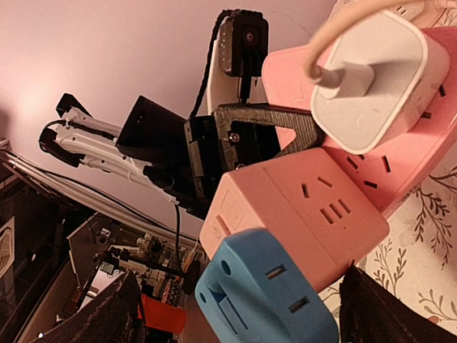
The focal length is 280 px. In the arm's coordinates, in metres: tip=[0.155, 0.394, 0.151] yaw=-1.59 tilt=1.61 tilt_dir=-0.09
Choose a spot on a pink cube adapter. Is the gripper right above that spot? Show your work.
Pink cube adapter: at (301, 213)
Where the gripper would land: (240, 288)
Gap right in the picture ≈ 0.031 m
Gap up in the picture ≈ 0.017 m
Picture right, in the arm's axes = (cos(yaw), sin(yaw)) = (cos(-1.59), sin(-1.59)) = (-0.019, -1.000)
Picture up, in the arm's axes = (-sin(yaw), cos(yaw)) = (1.000, -0.019)
Move = gap right * picture right + gap up * picture up = 0.031 * (-0.019, -1.000) + 0.017 * (1.000, -0.019) = (0.016, -0.031) m
Target = tip + move = (0.155, 0.394) + (0.016, -0.031) = (0.171, 0.363) m
Length of the move = sqrt(0.016^2 + (-0.031)^2) = 0.035 m
Lined up (within 0.02 m)? 0.035 >= 0.02, so no
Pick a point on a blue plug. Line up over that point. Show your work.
Blue plug: at (261, 294)
Where the gripper would land: (240, 288)
Gap right in the picture ≈ 0.017 m
Gap up in the picture ≈ -0.017 m
Picture right, in the arm's axes = (cos(yaw), sin(yaw)) = (cos(-1.59), sin(-1.59)) = (-0.019, -1.000)
Picture up, in the arm's axes = (-sin(yaw), cos(yaw)) = (1.000, -0.019)
Move = gap right * picture right + gap up * picture up = 0.017 * (-0.019, -1.000) + (-0.017) * (1.000, -0.019) = (-0.017, -0.017) m
Target = tip + move = (0.155, 0.394) + (-0.017, -0.017) = (0.138, 0.377) m
Length of the move = sqrt((-0.017)^2 + (-0.017)^2) = 0.024 m
Lined up to begin with (within 0.02 m)? 0.024 >= 0.02, so no
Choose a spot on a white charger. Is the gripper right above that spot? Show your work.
White charger: at (377, 76)
Where the gripper would land: (240, 288)
Gap right in the picture ≈ 0.085 m
Gap up in the picture ≈ -0.002 m
Picture right, in the arm's axes = (cos(yaw), sin(yaw)) = (cos(-1.59), sin(-1.59)) = (-0.019, -1.000)
Picture up, in the arm's axes = (-sin(yaw), cos(yaw)) = (1.000, -0.019)
Move = gap right * picture right + gap up * picture up = 0.085 * (-0.019, -1.000) + (-0.002) * (1.000, -0.019) = (-0.004, -0.085) m
Target = tip + move = (0.155, 0.394) + (-0.004, -0.085) = (0.151, 0.309) m
Length of the move = sqrt((-0.004)^2 + (-0.085)^2) = 0.085 m
Lined up (within 0.02 m)? 0.085 >= 0.02, so no
